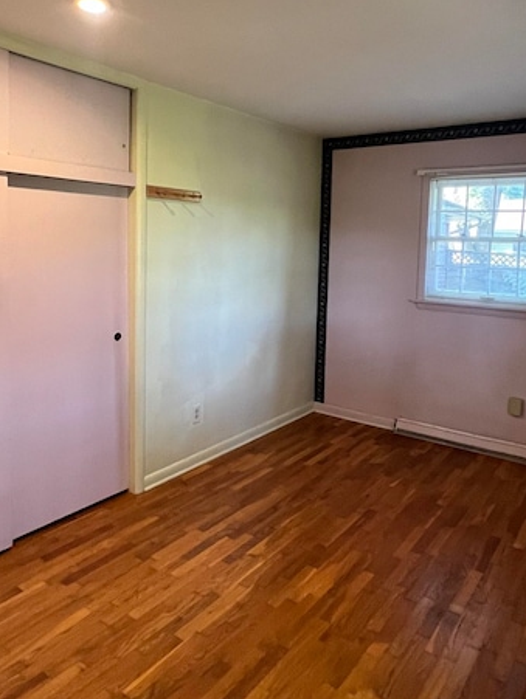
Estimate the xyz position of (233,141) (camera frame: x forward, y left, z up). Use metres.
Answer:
(3.51, 0.20, 1.45)

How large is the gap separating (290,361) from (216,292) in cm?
117

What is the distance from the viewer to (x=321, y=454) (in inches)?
156

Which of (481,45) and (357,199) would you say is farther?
(357,199)

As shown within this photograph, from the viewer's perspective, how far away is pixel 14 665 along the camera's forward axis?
2053 millimetres

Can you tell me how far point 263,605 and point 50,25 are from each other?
2.62 m

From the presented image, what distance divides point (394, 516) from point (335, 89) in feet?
8.14

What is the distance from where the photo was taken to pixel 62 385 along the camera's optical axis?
2829 millimetres

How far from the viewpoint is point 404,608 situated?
2.41 meters

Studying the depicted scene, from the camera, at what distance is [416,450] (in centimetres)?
409

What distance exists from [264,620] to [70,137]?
238 cm

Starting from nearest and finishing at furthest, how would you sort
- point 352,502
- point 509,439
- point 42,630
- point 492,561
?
point 42,630, point 492,561, point 352,502, point 509,439

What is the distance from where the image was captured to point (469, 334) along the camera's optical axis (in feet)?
13.2

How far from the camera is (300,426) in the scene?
455 centimetres

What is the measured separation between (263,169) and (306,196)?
66 centimetres

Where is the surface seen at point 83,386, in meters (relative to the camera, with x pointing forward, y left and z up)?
(2.93, 0.97, -0.17)

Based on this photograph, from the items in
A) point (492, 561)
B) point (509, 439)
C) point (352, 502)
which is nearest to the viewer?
point (492, 561)

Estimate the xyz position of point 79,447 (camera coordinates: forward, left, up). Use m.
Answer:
(2.99, 0.99, -0.50)

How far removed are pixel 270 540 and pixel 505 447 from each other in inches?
80.9

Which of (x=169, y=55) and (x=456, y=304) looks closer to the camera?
(x=169, y=55)

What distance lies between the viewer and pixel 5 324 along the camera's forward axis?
2.50m

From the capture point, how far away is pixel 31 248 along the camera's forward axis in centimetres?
255
